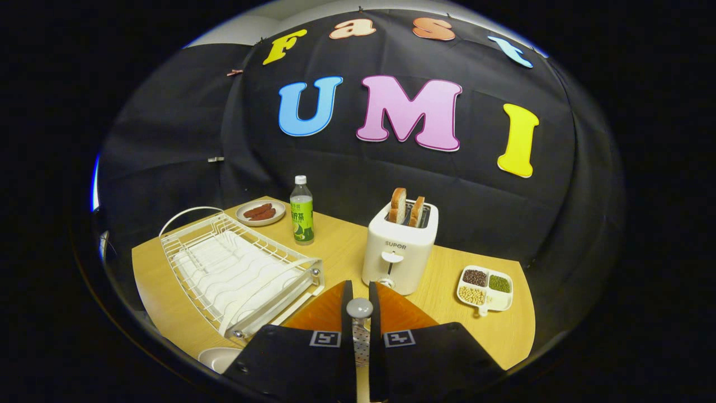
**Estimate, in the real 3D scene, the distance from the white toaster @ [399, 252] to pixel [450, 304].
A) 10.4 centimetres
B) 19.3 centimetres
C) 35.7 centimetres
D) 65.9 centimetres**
B) 19.3 centimetres

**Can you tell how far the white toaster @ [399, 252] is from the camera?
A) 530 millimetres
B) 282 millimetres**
B) 282 millimetres

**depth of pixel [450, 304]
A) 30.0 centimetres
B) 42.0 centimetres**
A) 30.0 centimetres

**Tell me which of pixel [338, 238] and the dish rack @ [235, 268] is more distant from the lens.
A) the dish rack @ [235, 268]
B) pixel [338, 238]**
B) pixel [338, 238]

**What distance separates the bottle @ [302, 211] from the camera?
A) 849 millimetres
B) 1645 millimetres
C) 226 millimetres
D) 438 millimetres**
D) 438 millimetres

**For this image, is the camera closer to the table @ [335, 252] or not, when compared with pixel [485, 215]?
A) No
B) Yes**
B) Yes

